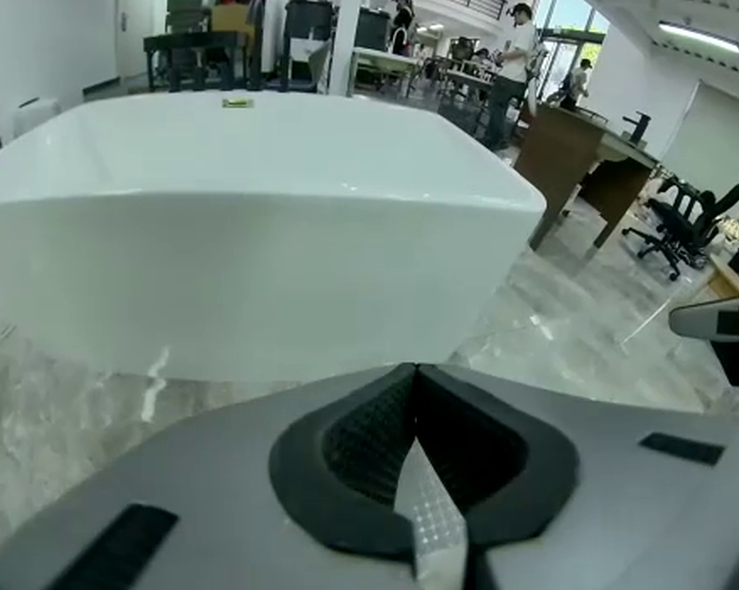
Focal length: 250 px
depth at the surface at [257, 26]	1.7 meters
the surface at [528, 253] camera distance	1.2 meters
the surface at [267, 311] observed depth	0.5 meters
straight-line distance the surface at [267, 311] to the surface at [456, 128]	0.7 meters
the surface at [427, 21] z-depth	3.4 meters
